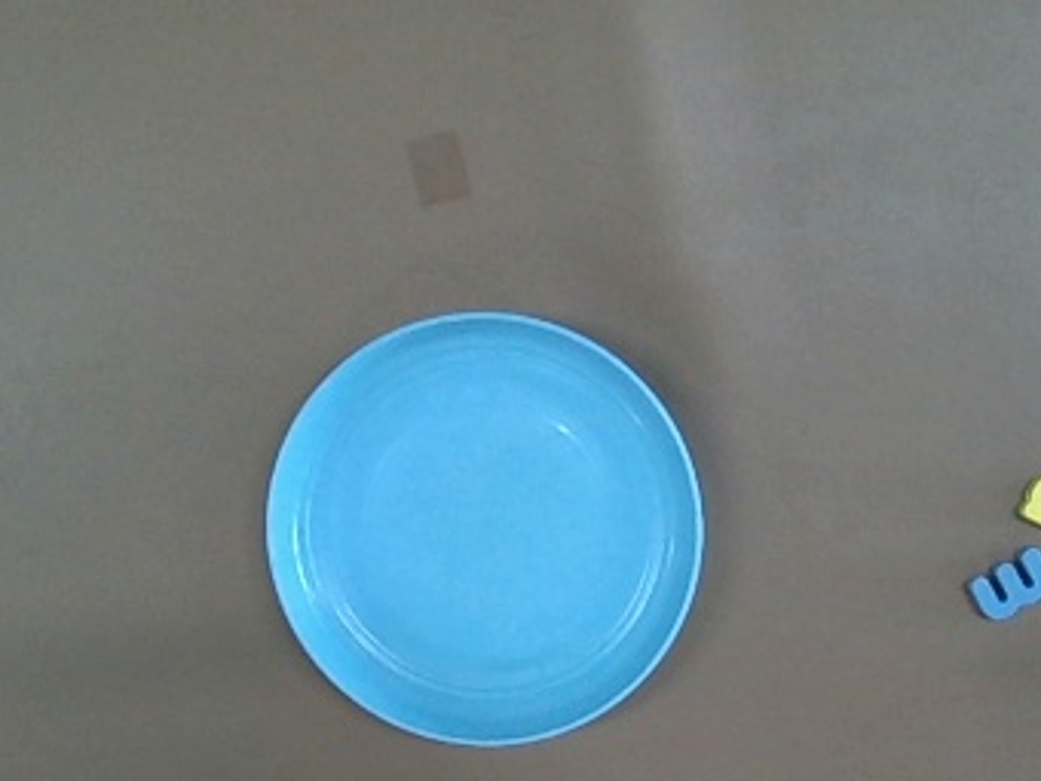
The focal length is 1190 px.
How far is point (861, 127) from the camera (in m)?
0.530
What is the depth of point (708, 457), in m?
0.556
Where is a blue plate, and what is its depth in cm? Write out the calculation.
Location: (485, 531)
Edge pixels: (267, 529), (705, 529)
Size in the image = 705 - 267 = 438 px
Actual size ≈ 19.8 cm
Depth = focal length × actual size / size in the image = 1190 × 19.8 / 438 = 53.8 cm
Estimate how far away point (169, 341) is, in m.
0.548
